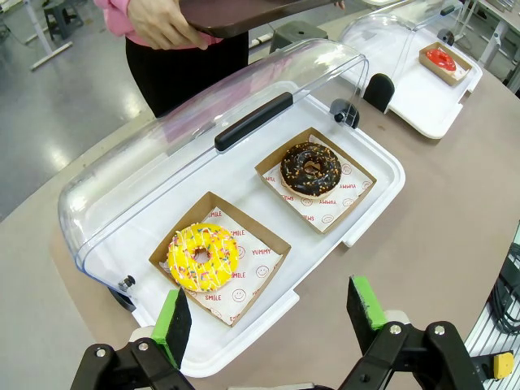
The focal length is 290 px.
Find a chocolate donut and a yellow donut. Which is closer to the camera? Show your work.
Chocolate donut: at (309, 166), depth ≈ 43.7 cm
Yellow donut: at (193, 275), depth ≈ 35.3 cm
Comparison: 35.3 < 43.7
Closer: yellow donut
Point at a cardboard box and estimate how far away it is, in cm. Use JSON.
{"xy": [210, 201], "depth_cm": 41.2}
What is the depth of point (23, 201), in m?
1.45
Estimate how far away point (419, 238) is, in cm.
42.0
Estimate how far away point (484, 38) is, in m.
2.49
